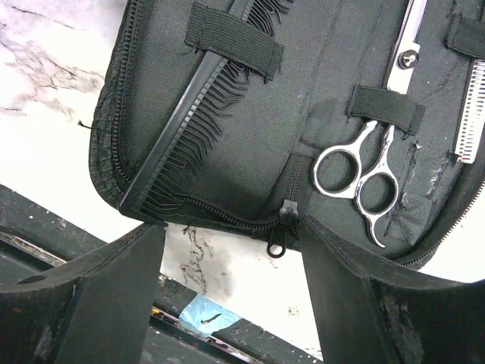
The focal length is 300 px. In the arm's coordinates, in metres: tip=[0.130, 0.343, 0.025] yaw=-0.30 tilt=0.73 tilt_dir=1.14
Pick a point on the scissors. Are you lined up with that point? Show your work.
Scissors: at (405, 57)
Where the gripper would land if it went straight down: (232, 222)
Offset right in the image ≈ 0.089 m
Offset up in the image ≈ 0.081 m
Image right, in the arm's axes = (cos(yaw), sin(yaw)) = (cos(-0.30), sin(-0.30)) = (0.955, -0.296)
Image up, in the arm's axes = (-sin(yaw), cos(yaw)) = (0.296, 0.955)
Move = offset right * image right + offset up * image up = 0.089 * (0.955, -0.296) + 0.081 * (0.296, 0.955) = (0.109, 0.051) m
Target = tip + move = (0.130, 0.343) + (0.109, 0.051) = (0.239, 0.394) m
Distance to move = sqrt(0.109^2 + 0.051^2) = 0.120 m
Lined up (within 0.02 m)? 0.120 >= 0.02, so no
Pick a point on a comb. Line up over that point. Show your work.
Comb: at (155, 192)
Where the gripper would land if it went straight down: (232, 222)
Offset right in the image ≈ -0.035 m
Offset up in the image ≈ 0.018 m
Image right, in the arm's axes = (cos(yaw), sin(yaw)) = (cos(-0.30), sin(-0.30)) = (0.955, -0.296)
Image up, in the arm's axes = (-sin(yaw), cos(yaw)) = (0.296, 0.955)
Move = offset right * image right + offset up * image up = -0.035 * (0.955, -0.296) + 0.018 * (0.296, 0.955) = (-0.028, 0.028) m
Target = tip + move = (0.130, 0.343) + (-0.028, 0.028) = (0.102, 0.371) m
Distance to move = sqrt((-0.028)^2 + 0.028^2) = 0.040 m
Lined up already (within 0.02 m)? 0.040 >= 0.02, so no
